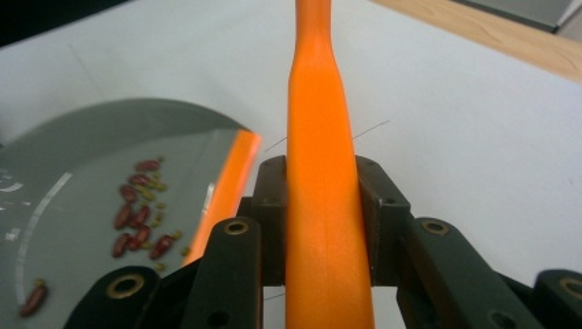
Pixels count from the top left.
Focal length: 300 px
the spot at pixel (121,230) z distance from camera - 188 mm
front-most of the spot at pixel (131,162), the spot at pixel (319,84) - the spot at pixel (319,84)
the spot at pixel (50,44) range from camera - 336 mm
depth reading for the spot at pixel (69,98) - 275 mm
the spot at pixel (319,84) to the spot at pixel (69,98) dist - 268 mm
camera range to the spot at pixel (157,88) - 273 mm
